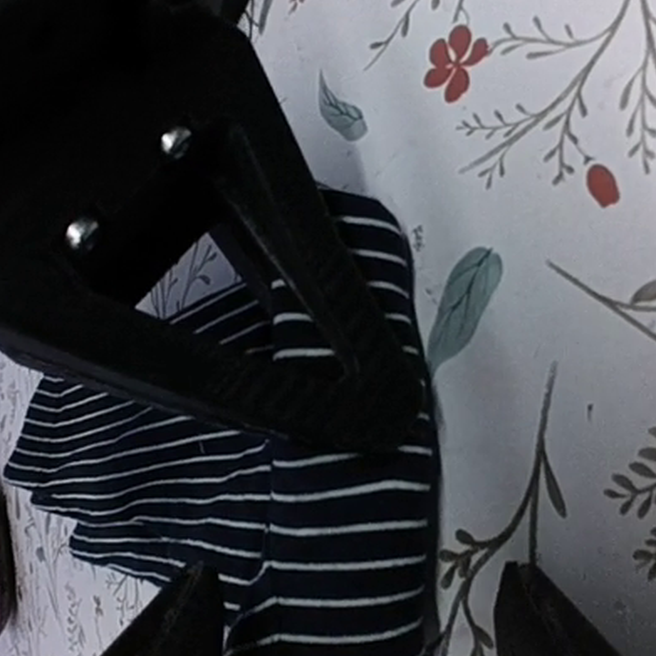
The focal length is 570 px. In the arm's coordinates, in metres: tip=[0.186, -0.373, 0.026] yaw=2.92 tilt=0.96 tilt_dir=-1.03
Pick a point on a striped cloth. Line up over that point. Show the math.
Striped cloth: at (317, 539)
Going straight down, the gripper lands at: (364, 592)
Error right in the image ≈ -0.007 m
Error up in the image ≈ 0.010 m
Image right, in the arm's axes = (cos(yaw), sin(yaw)) = (cos(2.92), sin(2.92)) = (-0.976, 0.220)
Image up, in the arm's axes = (-sin(yaw), cos(yaw)) = (-0.220, -0.976)
Move = error right × image right + error up × image up = -0.007 × (-0.976, 0.220) + 0.010 × (-0.220, -0.976) = (0.005, -0.011) m
Goal = tip + move = (0.186, -0.373) + (0.005, -0.011) = (0.191, -0.384) m
Distance to move = √(0.005² + (-0.011)²) = 0.012 m
Lined up already (within 0.02 m)? 0.012 < 0.02, so yes
